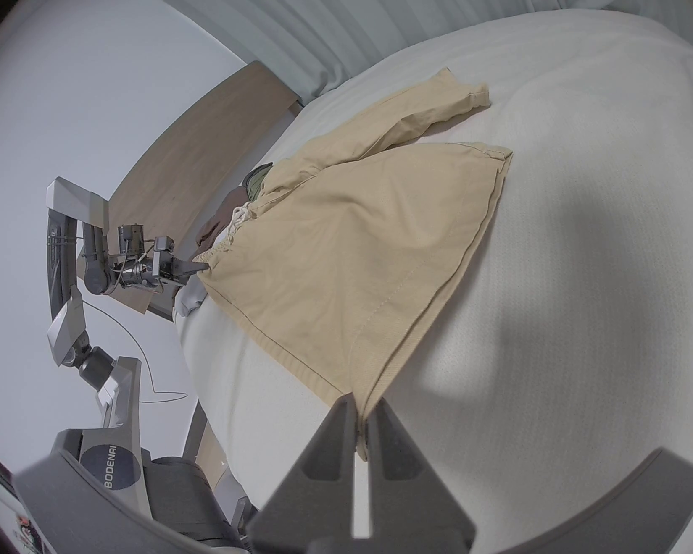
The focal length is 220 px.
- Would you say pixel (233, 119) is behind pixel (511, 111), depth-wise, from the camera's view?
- yes
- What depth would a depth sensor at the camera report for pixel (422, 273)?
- approximately 12.0 centimetres
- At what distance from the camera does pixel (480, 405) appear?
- approximately 8.5 centimetres
